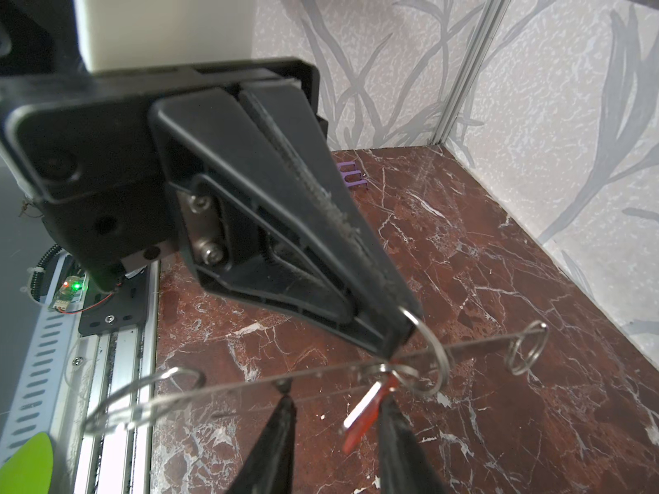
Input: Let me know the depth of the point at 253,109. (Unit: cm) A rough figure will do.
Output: 8 cm.
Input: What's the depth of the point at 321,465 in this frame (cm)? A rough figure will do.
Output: 30 cm.
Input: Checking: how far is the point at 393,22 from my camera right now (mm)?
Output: 594 mm.
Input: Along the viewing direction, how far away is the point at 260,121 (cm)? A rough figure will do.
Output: 8 cm.
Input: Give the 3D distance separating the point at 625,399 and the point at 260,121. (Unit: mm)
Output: 597 mm.
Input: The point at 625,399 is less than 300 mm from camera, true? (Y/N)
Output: N.
